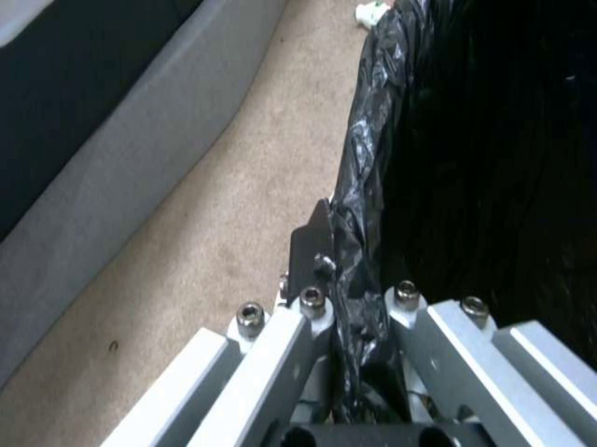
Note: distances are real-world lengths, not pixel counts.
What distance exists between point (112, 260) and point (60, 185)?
0.177 meters

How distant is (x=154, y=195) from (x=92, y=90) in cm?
21.0

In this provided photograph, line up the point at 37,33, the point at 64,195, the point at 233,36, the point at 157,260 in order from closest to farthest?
the point at 37,33 → the point at 64,195 → the point at 157,260 → the point at 233,36

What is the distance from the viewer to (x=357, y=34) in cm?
79.4

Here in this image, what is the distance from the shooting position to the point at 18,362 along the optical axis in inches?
22.34

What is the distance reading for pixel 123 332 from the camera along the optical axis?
554 mm

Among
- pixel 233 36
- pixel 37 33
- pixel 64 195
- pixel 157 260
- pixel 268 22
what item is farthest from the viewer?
pixel 268 22

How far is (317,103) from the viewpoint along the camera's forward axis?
2.305 feet

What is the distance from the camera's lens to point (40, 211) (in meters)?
0.483

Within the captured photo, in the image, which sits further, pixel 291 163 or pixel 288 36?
pixel 288 36

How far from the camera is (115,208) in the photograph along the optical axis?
58.8cm

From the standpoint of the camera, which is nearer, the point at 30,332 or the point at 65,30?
the point at 65,30

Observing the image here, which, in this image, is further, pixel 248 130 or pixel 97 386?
pixel 248 130

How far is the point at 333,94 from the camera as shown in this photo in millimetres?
704

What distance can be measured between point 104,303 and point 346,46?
0.708 metres

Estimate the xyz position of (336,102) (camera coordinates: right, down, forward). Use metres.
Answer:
(0.090, -0.215, 0.687)

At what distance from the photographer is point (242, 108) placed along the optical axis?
2.488ft

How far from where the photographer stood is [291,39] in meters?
0.857

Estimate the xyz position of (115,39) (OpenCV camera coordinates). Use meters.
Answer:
(-0.290, -0.229, 0.482)

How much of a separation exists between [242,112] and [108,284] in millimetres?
412

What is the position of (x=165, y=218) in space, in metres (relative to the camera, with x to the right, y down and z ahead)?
(-0.279, -0.018, 0.647)

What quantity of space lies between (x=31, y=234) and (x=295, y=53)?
0.648 m

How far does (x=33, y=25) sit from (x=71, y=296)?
1.268 ft
